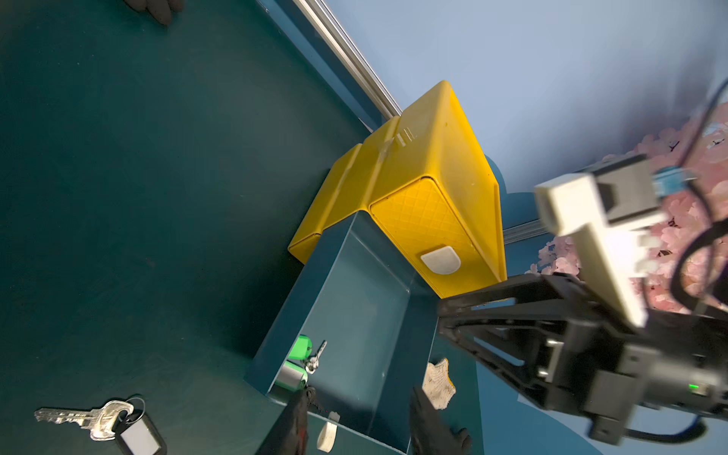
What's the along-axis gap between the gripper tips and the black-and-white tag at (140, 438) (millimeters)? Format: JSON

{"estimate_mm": 53}

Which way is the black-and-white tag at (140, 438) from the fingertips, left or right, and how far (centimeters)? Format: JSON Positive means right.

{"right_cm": -17.7}

